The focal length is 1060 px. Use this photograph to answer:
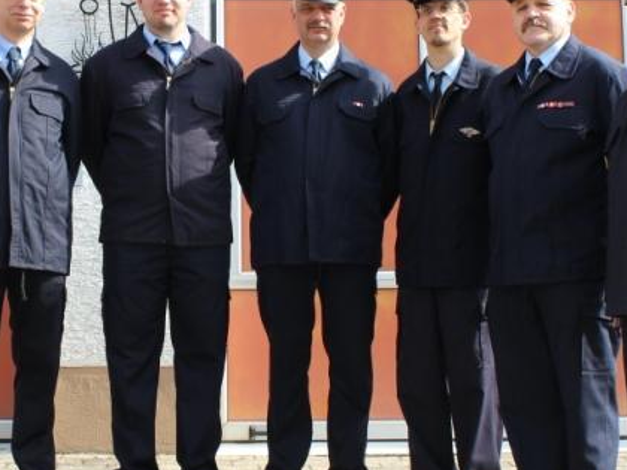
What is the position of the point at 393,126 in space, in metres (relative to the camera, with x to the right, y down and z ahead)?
(0.32, -0.45, 4.37)

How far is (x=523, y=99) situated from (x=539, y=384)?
1.01m

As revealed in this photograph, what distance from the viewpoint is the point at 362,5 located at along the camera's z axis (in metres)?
5.73

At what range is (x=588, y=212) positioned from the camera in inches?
149

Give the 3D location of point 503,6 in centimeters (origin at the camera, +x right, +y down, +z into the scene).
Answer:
(102, -124, 582)

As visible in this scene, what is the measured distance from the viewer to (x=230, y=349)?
219 inches

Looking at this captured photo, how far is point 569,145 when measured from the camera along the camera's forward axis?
3792 millimetres

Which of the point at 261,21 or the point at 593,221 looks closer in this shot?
the point at 593,221

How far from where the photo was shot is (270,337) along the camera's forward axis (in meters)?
4.34

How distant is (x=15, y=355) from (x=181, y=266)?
2.45 feet

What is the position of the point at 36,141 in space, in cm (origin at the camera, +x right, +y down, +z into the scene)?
(-106, -36, 396)

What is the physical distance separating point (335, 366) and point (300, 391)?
0.56 feet

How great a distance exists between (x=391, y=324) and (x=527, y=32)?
2230 millimetres

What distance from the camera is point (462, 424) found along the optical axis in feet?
13.9

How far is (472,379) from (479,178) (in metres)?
0.76

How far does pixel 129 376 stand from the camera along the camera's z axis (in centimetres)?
414

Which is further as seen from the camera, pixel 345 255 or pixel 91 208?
pixel 91 208

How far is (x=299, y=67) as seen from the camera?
4.29 metres

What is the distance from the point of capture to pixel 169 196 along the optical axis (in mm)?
4071

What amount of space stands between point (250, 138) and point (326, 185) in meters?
0.41

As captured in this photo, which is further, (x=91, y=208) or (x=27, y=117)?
(x=91, y=208)
